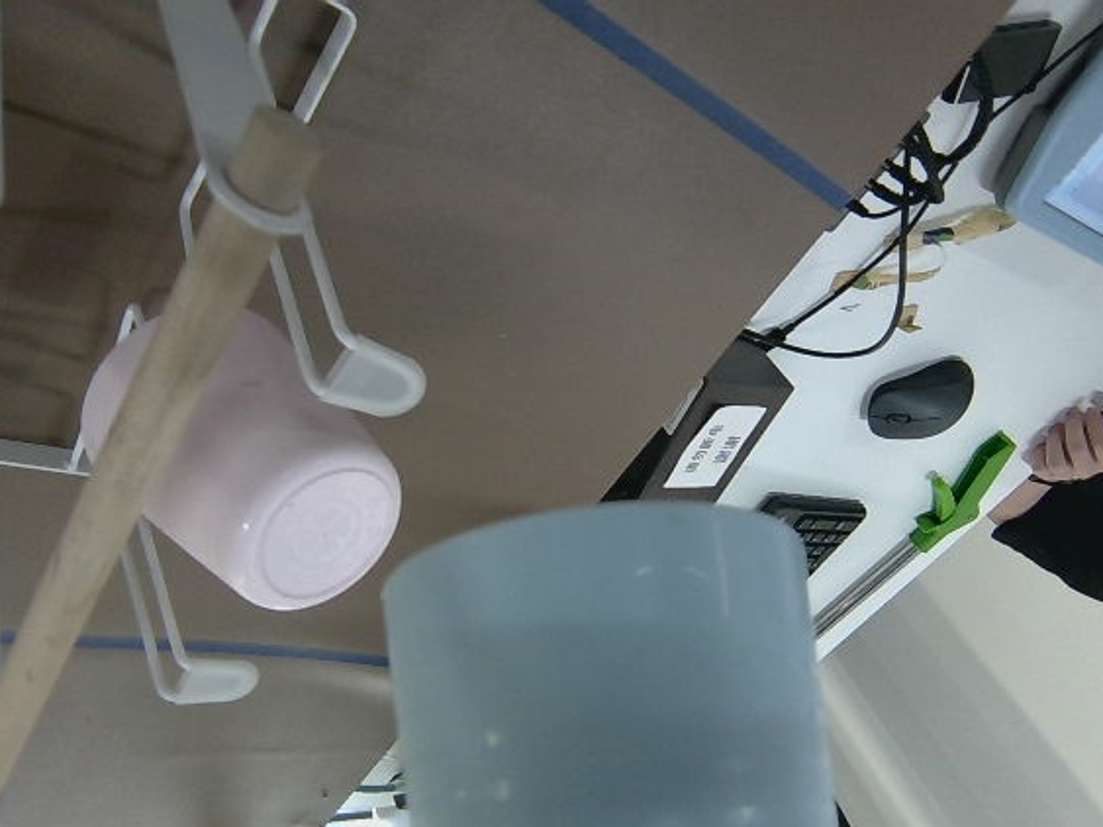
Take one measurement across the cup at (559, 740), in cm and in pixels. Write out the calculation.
True size ~ 6.4 cm
Opposite edges: (403, 758), (820, 711)
Size in pixels = sqrt((820 - 403)**2 + (758 - 711)**2) = 420 px
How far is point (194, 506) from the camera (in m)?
0.25
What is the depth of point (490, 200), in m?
0.39
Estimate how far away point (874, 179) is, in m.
0.55
